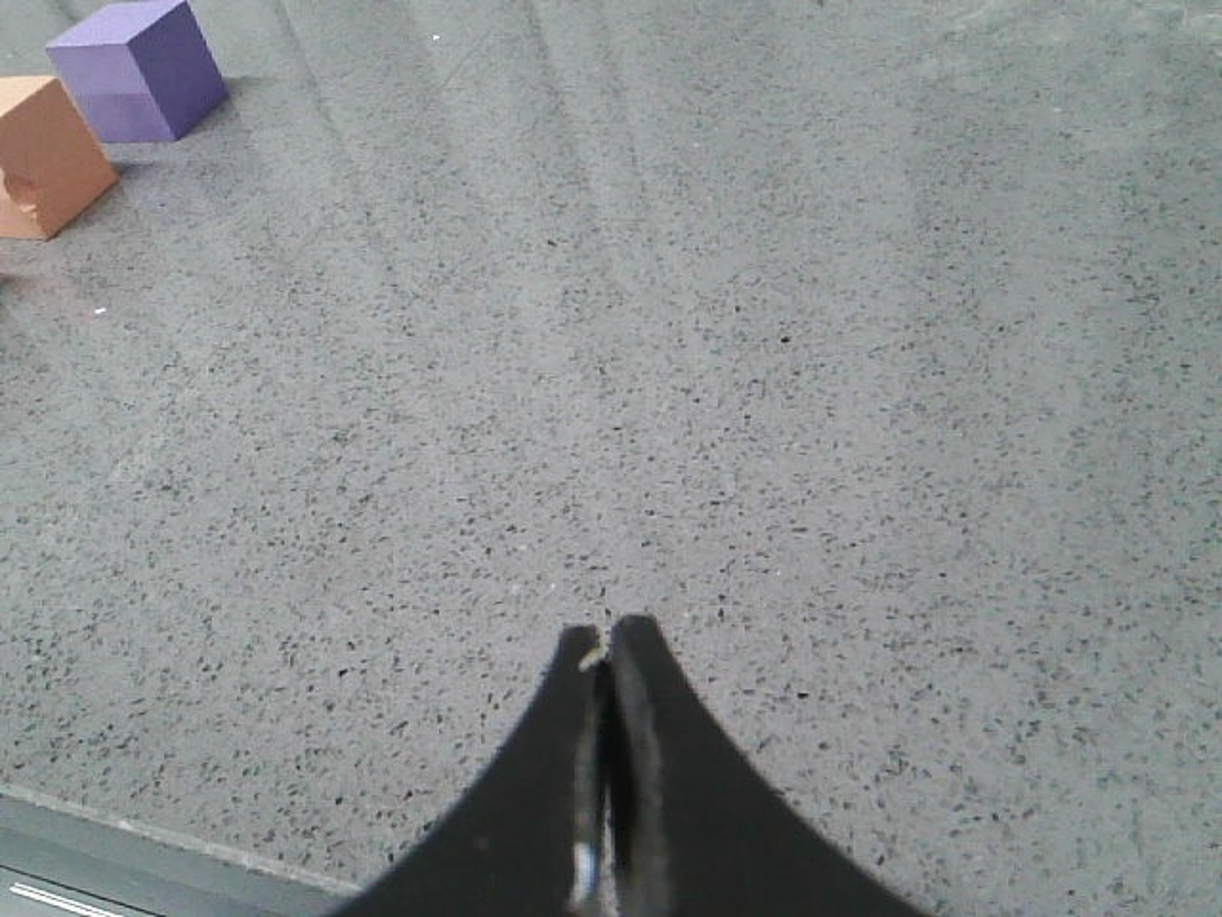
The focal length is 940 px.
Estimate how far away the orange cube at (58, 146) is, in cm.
47.9
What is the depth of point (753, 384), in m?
0.333
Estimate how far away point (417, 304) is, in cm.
40.2
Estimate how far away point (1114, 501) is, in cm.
27.4
